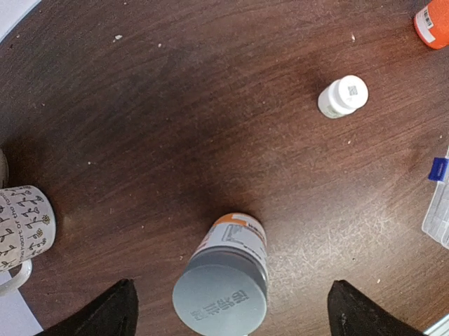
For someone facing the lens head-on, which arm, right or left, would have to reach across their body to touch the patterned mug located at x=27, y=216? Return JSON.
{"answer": "left"}
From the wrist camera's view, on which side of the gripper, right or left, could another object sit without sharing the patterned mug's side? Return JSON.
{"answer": "right"}
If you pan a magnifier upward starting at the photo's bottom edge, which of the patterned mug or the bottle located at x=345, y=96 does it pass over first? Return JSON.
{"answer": "the patterned mug"}
